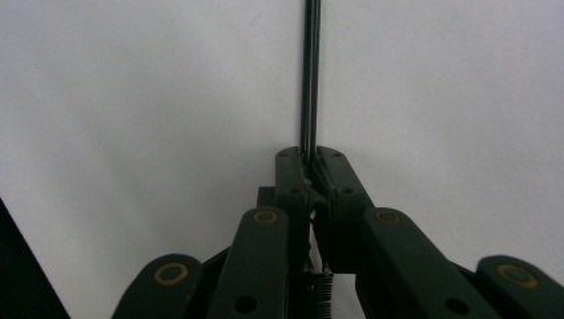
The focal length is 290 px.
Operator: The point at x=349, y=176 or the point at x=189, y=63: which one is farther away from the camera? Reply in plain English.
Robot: My answer is the point at x=189, y=63.
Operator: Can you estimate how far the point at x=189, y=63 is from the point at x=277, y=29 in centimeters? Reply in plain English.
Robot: That's roughly 3.6 cm.
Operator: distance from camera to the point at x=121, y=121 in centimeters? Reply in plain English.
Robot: That's 11.3 cm.
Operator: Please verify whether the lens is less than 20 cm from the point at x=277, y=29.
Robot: yes
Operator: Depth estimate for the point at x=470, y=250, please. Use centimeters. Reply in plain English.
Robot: I'd say 10.9 cm.
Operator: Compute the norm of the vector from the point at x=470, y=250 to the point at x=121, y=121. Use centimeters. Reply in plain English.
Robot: approx 14.3 cm
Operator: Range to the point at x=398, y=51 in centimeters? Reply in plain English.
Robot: Its depth is about 10.7 cm.
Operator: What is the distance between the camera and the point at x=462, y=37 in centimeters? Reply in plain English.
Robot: Around 10.6 cm.
